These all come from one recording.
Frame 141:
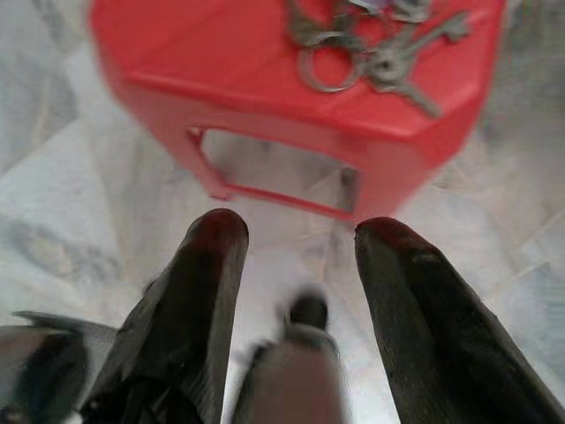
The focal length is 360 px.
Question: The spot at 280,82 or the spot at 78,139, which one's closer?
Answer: The spot at 280,82

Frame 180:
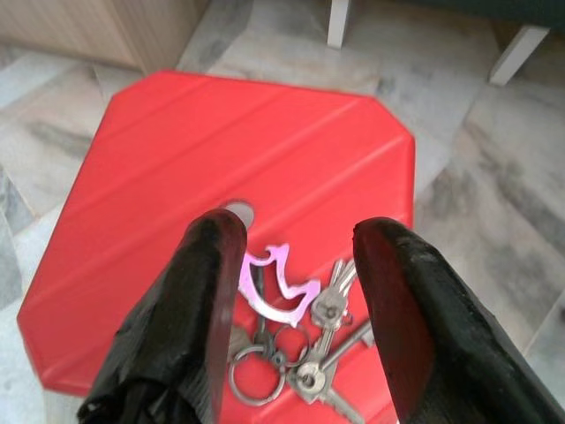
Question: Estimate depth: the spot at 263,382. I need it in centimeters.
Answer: 20.7 cm

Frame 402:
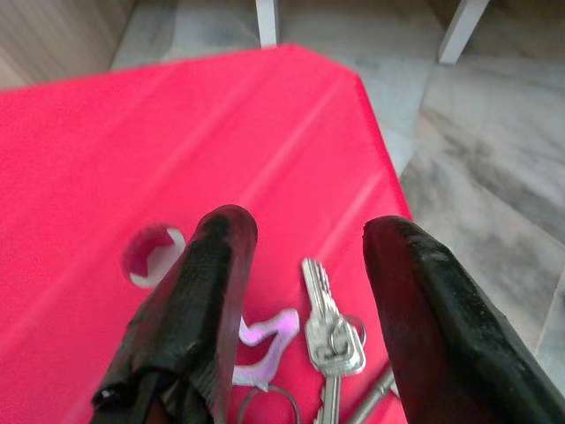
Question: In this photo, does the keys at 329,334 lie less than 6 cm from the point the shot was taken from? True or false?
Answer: False

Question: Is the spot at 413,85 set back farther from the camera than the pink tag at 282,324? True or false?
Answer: True

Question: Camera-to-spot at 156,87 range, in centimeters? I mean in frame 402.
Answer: 20.1 cm

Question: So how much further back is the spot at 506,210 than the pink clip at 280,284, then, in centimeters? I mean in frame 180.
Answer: 49.0 cm

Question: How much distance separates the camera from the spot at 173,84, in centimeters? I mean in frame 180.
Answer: 30.2 cm

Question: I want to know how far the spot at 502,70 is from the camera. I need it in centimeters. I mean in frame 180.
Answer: 80.7 cm

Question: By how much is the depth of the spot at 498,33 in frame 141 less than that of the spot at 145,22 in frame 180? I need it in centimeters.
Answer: 52.4 cm

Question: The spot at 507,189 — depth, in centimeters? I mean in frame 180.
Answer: 73.6 cm

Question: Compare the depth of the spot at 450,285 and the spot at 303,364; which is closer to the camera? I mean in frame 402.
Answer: The spot at 450,285

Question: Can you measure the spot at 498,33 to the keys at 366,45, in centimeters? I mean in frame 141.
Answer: 7.7 cm

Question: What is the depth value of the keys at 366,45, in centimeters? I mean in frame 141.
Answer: 19.9 cm

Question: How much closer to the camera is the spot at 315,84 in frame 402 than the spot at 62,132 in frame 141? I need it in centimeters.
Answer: 50.8 cm

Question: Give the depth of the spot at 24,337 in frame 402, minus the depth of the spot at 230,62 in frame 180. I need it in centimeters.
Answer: -74.0 cm

